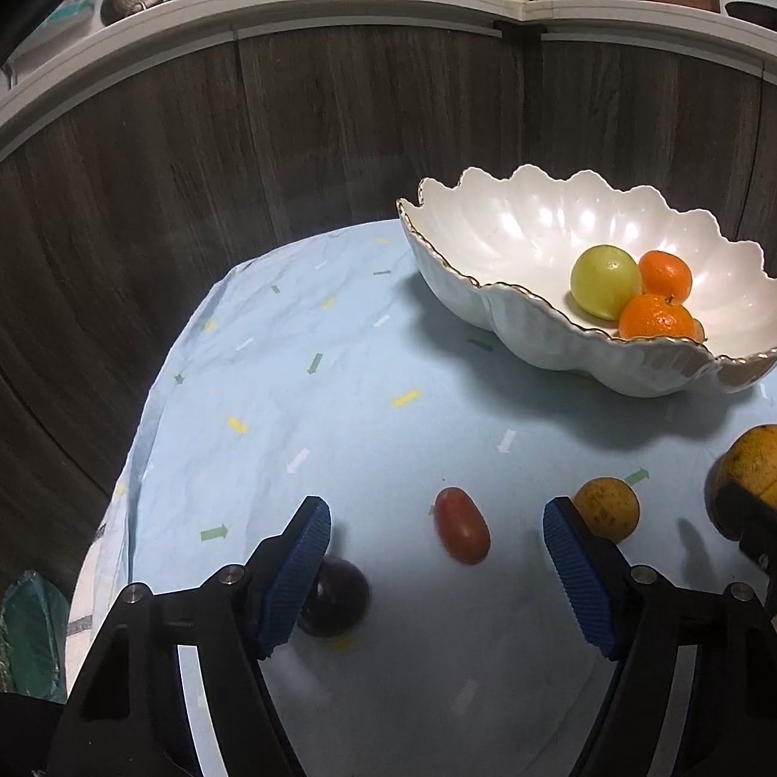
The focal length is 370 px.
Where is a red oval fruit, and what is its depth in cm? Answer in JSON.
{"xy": [461, 526], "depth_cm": 12.8}
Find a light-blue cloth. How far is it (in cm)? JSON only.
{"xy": [333, 382], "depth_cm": 19.6}
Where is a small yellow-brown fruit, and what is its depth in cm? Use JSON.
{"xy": [608, 508], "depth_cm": 12.1}
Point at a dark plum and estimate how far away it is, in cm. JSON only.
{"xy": [336, 597], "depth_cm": 10.5}
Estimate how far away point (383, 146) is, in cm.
39.0
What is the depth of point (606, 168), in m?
0.428
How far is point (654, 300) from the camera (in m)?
0.172
